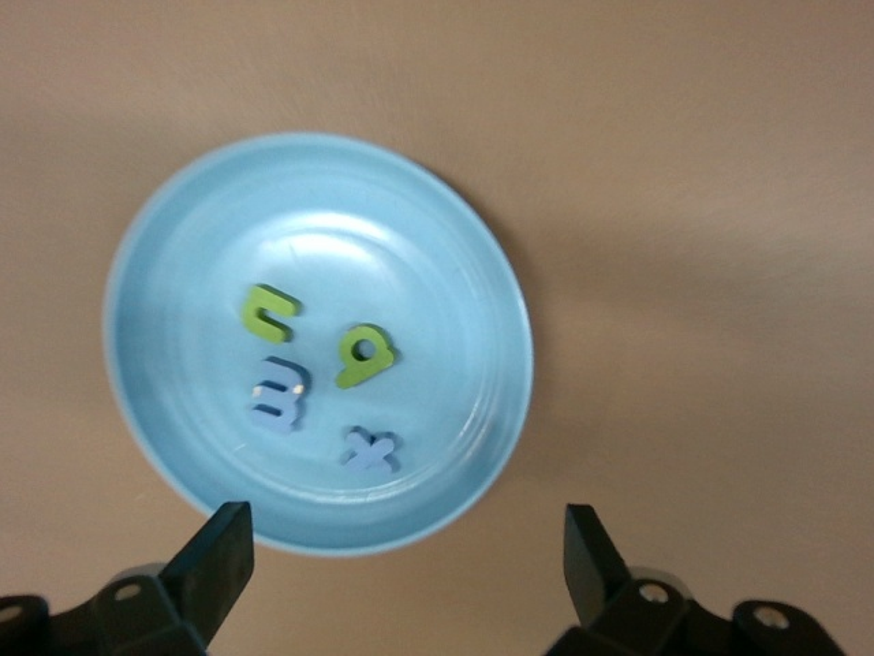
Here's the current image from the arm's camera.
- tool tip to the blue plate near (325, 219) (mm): 147
